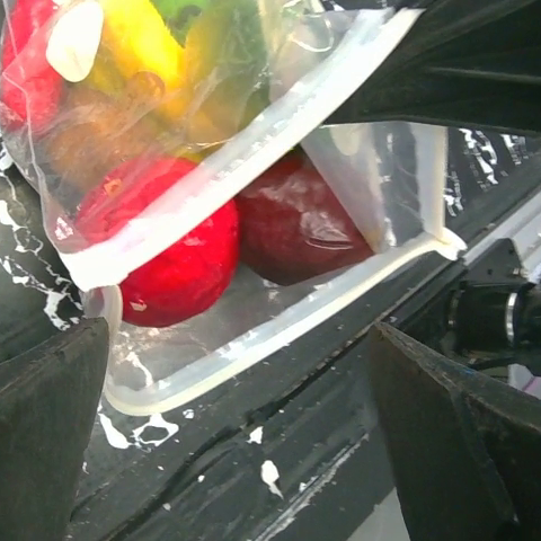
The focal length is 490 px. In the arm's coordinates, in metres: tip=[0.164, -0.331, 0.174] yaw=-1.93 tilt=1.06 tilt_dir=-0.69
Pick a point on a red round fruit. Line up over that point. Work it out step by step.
Red round fruit: pixel (302, 239)
Spot straight below the gripper: (158, 329)
Gap right in the picture ≈ 0.066 m
Gap up in the picture ≈ 0.043 m
Picture right, in the arm's axes = (cos(yaw), sin(yaw)) = (cos(-1.93), sin(-1.93)) = (-0.352, -0.936)
Picture up, in the arm's axes = (-sin(yaw), cos(yaw)) = (0.936, -0.352)
Move = gap right × picture right + gap up × picture up = 0.066 × (-0.352, -0.936) + 0.043 × (0.936, -0.352) = (0.017, -0.077) m
New position = tip + move = (0.164, -0.331) + (0.017, -0.077) = (0.181, -0.408) m
Length of the move = √(0.017² + (-0.077)²) = 0.079 m
Already lined up (within 0.02 m)? 0.079 ≥ 0.02, so no
